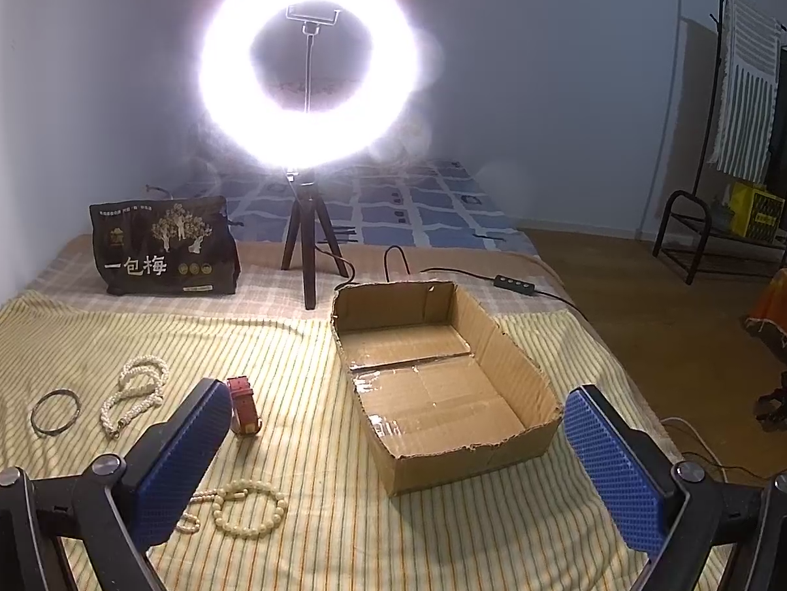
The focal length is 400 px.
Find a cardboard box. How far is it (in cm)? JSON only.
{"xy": [450, 398], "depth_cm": 41.6}
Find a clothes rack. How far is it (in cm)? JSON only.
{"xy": [730, 259], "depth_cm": 184.0}
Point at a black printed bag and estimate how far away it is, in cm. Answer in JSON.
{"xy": [149, 244], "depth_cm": 52.8}
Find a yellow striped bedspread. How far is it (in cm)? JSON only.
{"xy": [516, 560], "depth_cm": 24.6}
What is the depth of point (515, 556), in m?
0.249
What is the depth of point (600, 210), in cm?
198.1
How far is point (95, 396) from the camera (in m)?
0.345
